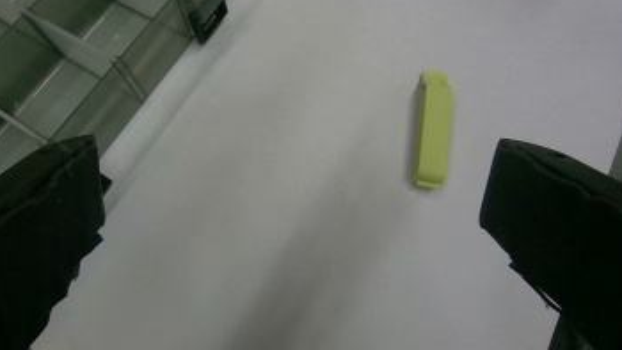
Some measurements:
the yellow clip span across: 1.4 cm
